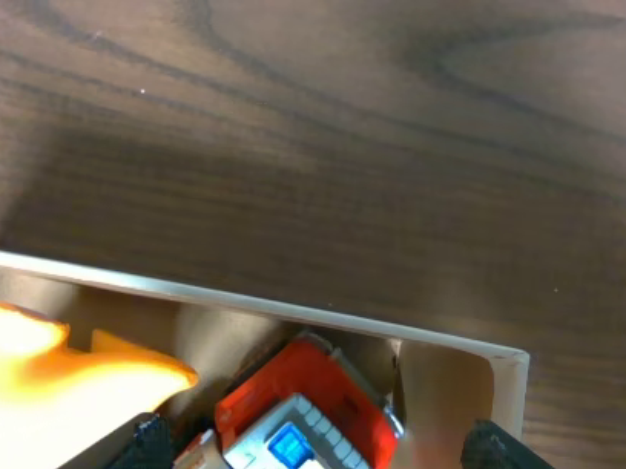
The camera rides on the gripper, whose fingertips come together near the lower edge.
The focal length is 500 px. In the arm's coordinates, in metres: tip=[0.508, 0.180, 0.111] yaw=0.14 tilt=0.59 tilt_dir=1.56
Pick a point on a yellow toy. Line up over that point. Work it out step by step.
Yellow toy: at (39, 397)
Spot straight below the gripper: (296, 419)
Offset right in the image ≈ -0.077 m
Offset up in the image ≈ 0.006 m
Image right, in the arm's axes = (cos(yaw), sin(yaw)) = (cos(0.14), sin(0.14)) = (0.990, 0.140)
Image up, in the arm's axes = (-sin(yaw), cos(yaw)) = (-0.140, 0.990)
Move = offset right · image right + offset up · image up = -0.077 · (0.990, 0.140) + 0.006 · (-0.140, 0.990) = (-0.077, -0.005) m
New position = tip + move = (0.508, 0.180) + (-0.077, -0.005) = (0.431, 0.175) m
Distance to move = √((-0.077)² + (-0.005)²) = 0.077 m
Lined up to begin with (within 0.02 m)? 0.077 ≥ 0.02, so no
